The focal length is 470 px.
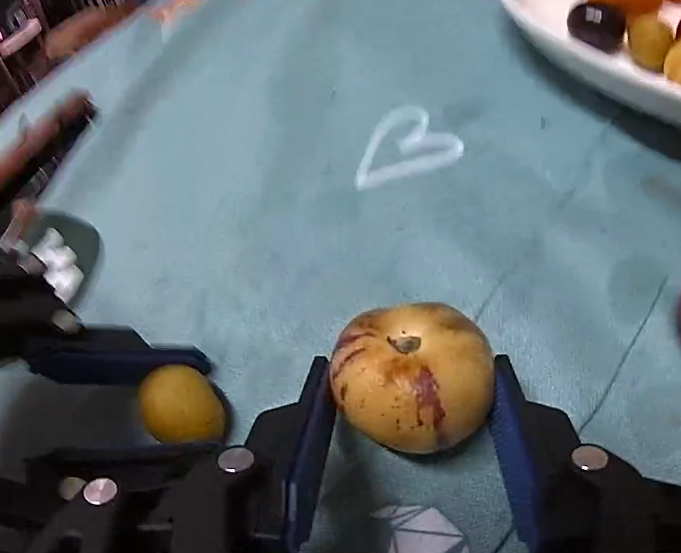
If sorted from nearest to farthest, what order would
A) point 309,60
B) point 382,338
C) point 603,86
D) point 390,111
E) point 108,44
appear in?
point 382,338, point 603,86, point 390,111, point 309,60, point 108,44

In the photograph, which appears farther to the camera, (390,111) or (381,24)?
(381,24)

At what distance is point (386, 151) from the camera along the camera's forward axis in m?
0.198

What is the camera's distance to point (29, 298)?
13.2cm

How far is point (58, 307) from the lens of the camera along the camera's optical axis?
0.444 feet

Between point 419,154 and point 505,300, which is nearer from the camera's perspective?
point 505,300

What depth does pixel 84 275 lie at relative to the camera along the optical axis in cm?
20.0

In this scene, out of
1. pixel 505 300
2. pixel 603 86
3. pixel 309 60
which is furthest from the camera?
pixel 309 60

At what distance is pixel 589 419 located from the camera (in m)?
0.113

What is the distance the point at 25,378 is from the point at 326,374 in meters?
0.149

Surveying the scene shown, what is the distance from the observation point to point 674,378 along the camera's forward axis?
0.109 m

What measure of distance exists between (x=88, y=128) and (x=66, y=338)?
19.2 centimetres

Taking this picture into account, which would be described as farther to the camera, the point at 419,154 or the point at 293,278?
the point at 419,154

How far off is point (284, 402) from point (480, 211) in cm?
9.5

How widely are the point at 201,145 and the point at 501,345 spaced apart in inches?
7.05

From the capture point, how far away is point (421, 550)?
4.01 inches

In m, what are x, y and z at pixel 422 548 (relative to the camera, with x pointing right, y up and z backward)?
(0.018, -0.068, -0.102)

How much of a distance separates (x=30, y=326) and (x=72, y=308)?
0.070 meters

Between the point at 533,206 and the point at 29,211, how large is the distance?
26.5 centimetres

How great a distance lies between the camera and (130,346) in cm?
14.1

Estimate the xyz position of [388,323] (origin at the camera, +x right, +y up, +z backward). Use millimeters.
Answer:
(12, -11, -115)

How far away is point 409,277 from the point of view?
0.512 feet

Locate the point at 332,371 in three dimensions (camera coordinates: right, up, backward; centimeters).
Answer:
(-0.2, -2.3, -11.6)
